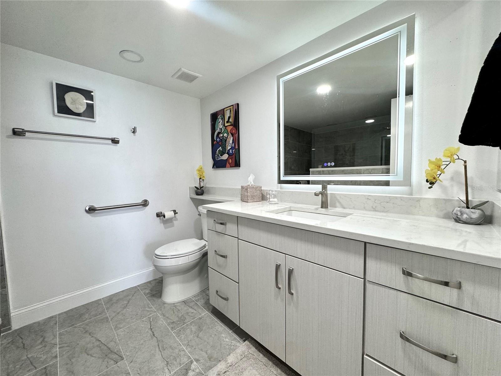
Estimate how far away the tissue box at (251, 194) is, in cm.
183.1
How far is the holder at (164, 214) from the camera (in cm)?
232.5
